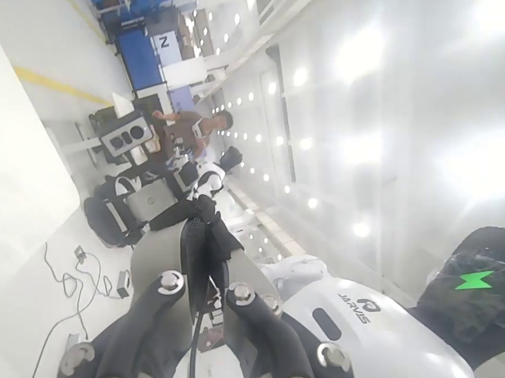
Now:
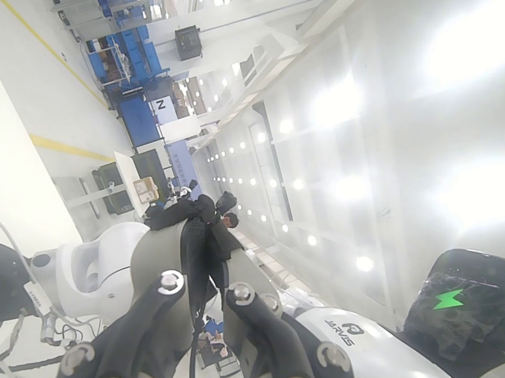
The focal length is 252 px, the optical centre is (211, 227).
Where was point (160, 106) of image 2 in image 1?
[163, 43]
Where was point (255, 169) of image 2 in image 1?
[262, 124]
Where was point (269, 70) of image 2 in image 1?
[288, 6]
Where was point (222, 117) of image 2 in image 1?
[231, 62]
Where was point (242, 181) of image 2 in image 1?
[247, 136]
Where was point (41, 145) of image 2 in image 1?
[30, 81]
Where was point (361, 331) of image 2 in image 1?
[377, 308]
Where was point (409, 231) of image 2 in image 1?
[413, 200]
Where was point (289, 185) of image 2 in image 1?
[296, 144]
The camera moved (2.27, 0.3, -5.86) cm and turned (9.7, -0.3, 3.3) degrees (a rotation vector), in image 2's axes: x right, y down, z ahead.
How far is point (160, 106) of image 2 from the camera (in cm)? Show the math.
Match in image 1: (163, 43)
Lens distortion: small
With the camera's turn undone = (163, 43) rotated by (-9.7, 0.3, -3.3) degrees = (161, 104)
Parallax in y = 104 - 106 = -2 px, too small to triangulate
Depth ≈ 622.3 cm
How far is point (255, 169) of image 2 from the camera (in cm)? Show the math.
Match in image 1: (262, 124)
Lens distortion: small
With the camera's turn undone = (262, 124) rotated by (-9.7, 0.3, -3.3) degrees = (256, 168)
Parallax in x = 256 - 255 = 1 px, too small to triangulate
Depth ≈ 752.0 cm
